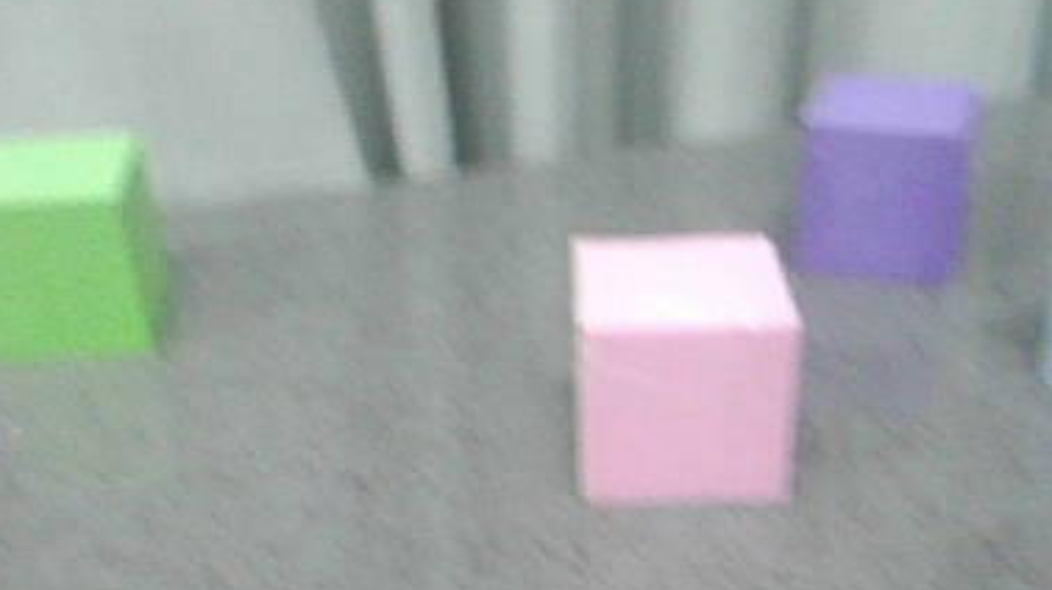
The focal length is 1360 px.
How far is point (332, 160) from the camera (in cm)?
63.7
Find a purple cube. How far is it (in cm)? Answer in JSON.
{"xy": [886, 137], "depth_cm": 50.9}
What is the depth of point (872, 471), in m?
0.43
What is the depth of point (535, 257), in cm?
57.0
